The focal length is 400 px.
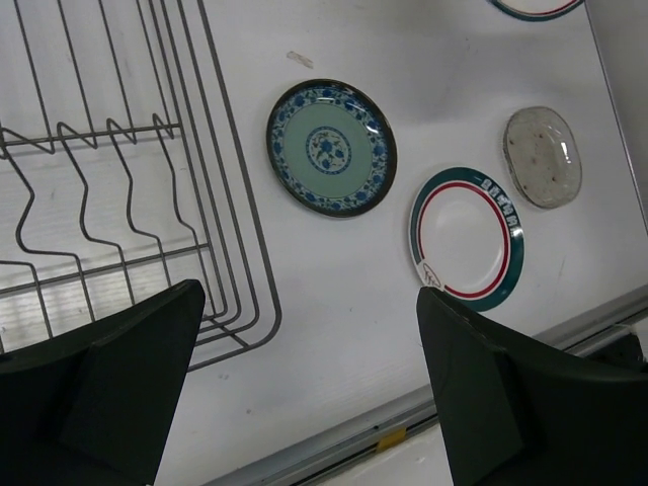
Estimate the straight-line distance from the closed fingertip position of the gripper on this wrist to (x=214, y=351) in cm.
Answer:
24.4

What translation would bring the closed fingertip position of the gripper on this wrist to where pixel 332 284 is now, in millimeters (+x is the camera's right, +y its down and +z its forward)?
(15, 22, 266)

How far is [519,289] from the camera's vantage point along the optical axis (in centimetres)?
52.0

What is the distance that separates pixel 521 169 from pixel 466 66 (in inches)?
6.30

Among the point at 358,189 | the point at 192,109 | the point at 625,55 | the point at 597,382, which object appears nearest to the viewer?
the point at 597,382

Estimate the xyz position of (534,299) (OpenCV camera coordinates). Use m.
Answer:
(0.281, 0.070, 0.528)

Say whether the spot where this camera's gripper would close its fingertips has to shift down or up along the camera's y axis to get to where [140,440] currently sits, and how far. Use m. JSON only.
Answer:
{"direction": "down", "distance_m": 0.034}

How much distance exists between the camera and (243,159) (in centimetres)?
39.4

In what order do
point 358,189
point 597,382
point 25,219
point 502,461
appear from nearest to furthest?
point 597,382 < point 502,461 < point 25,219 < point 358,189

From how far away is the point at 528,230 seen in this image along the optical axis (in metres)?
0.539

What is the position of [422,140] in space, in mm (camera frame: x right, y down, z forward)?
(121, -130, 485)

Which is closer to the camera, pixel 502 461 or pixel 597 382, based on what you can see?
pixel 597 382

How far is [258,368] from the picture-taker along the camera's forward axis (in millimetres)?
375

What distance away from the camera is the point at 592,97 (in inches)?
25.09

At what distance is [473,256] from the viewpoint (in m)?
0.491

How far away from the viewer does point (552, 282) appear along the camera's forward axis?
54.6 cm

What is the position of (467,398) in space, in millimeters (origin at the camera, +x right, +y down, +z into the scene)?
(35, 37, 97)

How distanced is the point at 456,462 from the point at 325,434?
31.7 centimetres

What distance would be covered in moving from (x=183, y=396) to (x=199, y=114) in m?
0.261

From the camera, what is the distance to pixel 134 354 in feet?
0.327

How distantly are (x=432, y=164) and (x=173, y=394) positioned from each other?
431mm

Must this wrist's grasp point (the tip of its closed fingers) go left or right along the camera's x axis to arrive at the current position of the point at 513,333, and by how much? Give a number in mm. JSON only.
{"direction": "right", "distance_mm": 52}

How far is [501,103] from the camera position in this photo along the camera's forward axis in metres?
0.550

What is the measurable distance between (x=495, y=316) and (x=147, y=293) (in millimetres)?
403

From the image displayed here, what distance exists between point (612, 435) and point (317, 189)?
37.7 centimetres

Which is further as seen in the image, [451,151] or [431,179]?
[451,151]

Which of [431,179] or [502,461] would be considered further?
[431,179]
